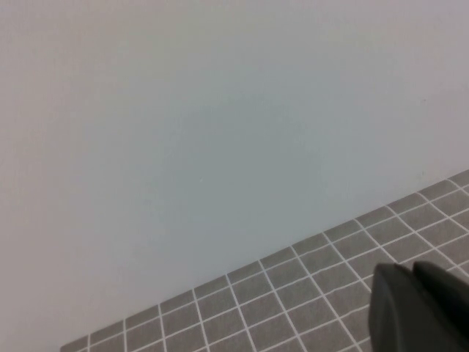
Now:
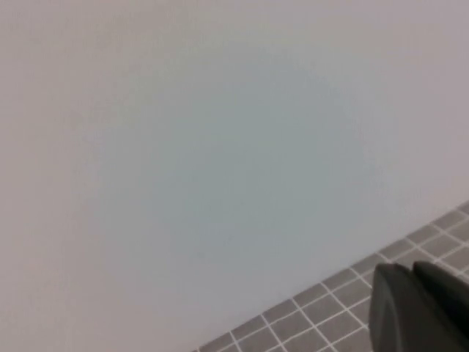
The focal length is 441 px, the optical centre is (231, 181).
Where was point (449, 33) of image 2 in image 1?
out of view
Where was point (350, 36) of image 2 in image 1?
out of view
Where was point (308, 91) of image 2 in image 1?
out of view
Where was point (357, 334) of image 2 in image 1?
[354, 287]
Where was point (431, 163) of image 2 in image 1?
out of view
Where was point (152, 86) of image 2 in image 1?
out of view
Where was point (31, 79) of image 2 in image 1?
out of view
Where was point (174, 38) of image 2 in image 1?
out of view
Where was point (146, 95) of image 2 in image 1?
out of view
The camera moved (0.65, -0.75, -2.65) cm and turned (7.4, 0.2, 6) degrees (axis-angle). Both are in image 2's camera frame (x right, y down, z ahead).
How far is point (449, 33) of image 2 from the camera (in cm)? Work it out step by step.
Same point in image 1: out of view, so can't triangulate
Depth by eye ~ 51.1 cm
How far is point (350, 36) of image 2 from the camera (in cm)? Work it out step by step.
Same point in image 1: out of view, so can't triangulate
Depth by eye ~ 46.7 cm
